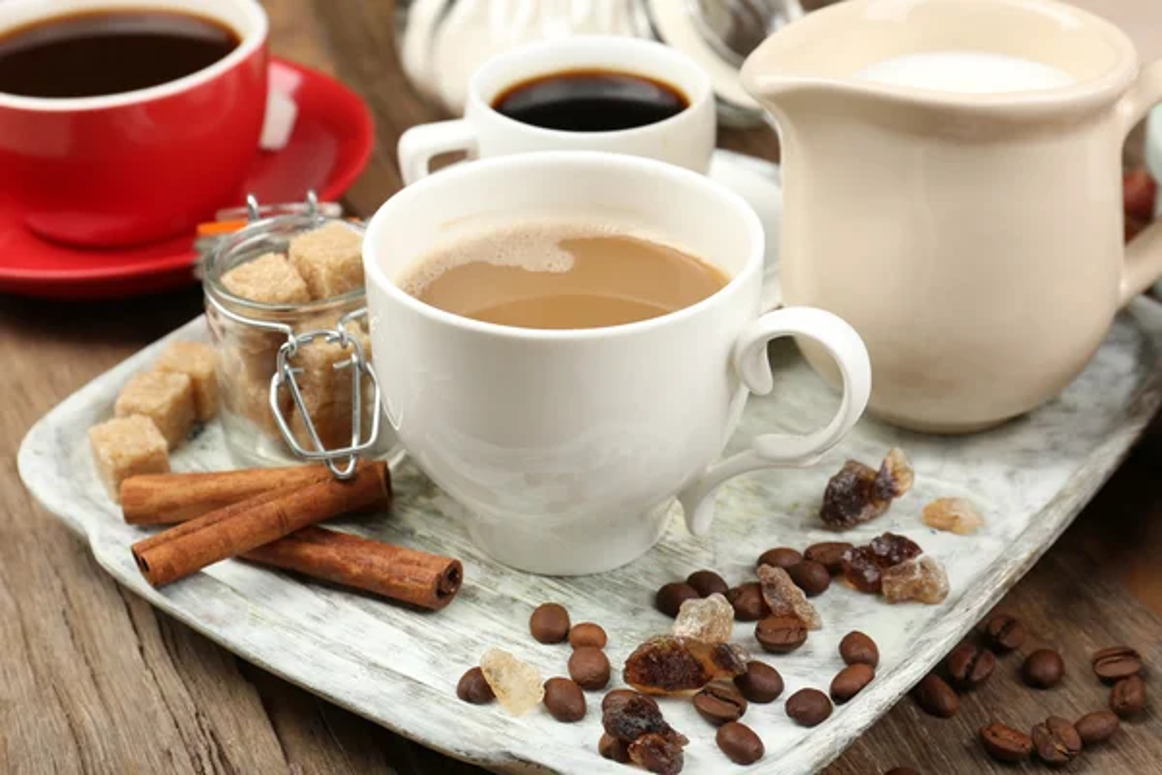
| true distance the cup handle at x=764, y=384 to the brown sugar cube at x=268, y=281 | 12.8 cm. |
| the brown sugar cube at x=268, y=281 camera range | 52.4 cm. |
| depth reading for the cinnamon stick at x=256, y=524 | 49.4 cm. |
| 3D distance between the glass jar at x=301, y=349 and the cinnamon stick at x=256, y=524 | 4.7 cm. |
| Euclidean distance the spot at x=756, y=508 to the spot at x=959, y=518 | 4.8 cm. |
